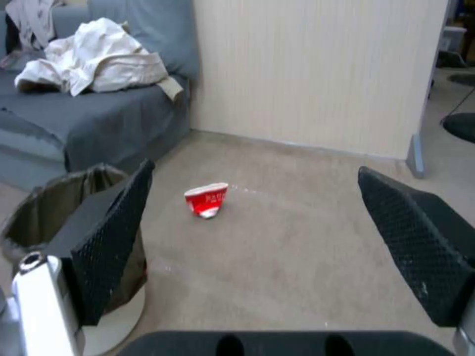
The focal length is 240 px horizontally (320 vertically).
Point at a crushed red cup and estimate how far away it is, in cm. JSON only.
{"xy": [205, 199], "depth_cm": 88.6}
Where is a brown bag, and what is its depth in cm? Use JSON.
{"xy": [40, 215], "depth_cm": 53.6}
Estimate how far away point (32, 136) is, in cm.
83.4
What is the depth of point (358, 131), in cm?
118.9
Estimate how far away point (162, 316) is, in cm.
60.1
